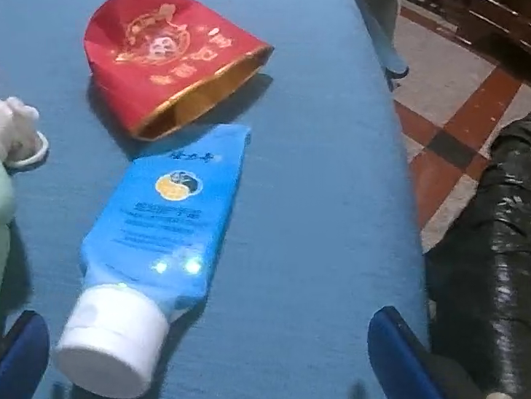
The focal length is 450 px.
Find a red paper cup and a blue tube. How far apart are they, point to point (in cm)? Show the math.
Red paper cup: at (162, 56), depth ≈ 21.6 cm
Blue tube: at (150, 251), depth ≈ 15.2 cm
Gap in the image plane ≈ 8.7 cm
Depth gap = 21.6 - 15.2 = 6.4 cm
Straight-line distance = √(gap in the image plane² + depth gap²) = √(8.7² + 6.4²) = 10.8 cm
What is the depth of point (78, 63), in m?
0.256
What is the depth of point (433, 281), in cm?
15.4
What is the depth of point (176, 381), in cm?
12.9
